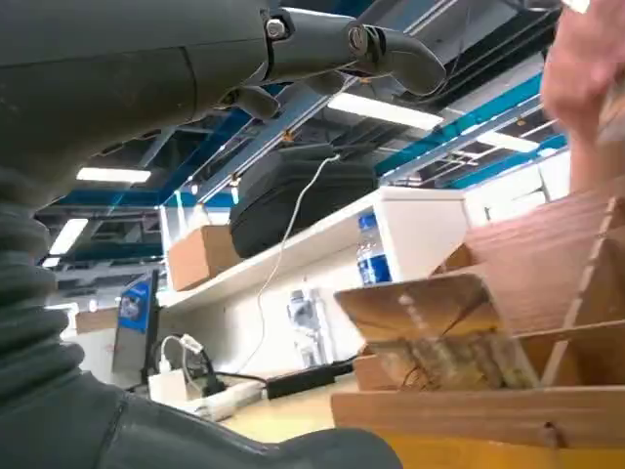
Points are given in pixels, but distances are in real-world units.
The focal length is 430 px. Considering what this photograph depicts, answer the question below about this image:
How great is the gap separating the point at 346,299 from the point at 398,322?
19 mm

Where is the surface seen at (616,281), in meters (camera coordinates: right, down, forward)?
(0.138, 0.021, 0.184)

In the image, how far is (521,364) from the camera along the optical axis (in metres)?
0.122

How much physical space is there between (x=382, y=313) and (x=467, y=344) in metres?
0.028

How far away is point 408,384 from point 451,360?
0.094 feet

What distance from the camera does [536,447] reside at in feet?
0.409

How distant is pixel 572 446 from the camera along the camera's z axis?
4.62 inches

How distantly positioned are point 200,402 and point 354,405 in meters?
0.516

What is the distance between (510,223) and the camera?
0.883ft

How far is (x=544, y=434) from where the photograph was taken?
122 millimetres

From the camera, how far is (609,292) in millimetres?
174

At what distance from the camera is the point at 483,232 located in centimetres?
28.3

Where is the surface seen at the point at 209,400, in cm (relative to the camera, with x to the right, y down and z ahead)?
(-15.2, 24.6, 63.4)

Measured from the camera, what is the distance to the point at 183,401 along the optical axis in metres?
0.620

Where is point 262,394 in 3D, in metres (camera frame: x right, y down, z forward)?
(-0.084, 0.271, 0.720)

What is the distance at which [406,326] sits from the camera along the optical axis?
0.136 meters
